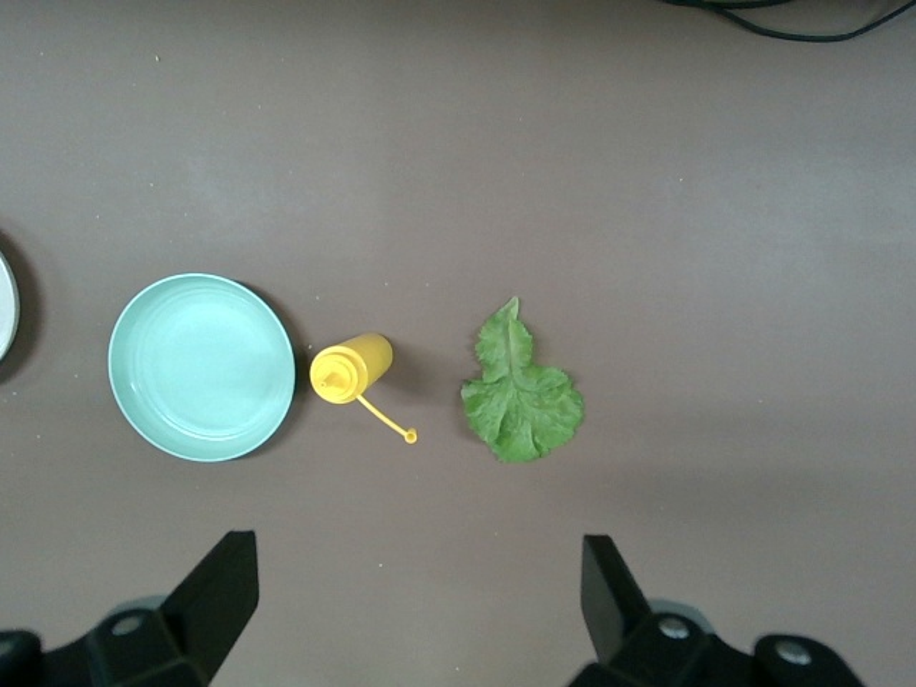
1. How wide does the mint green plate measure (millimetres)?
200
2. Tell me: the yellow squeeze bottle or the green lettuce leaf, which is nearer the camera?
yellow squeeze bottle
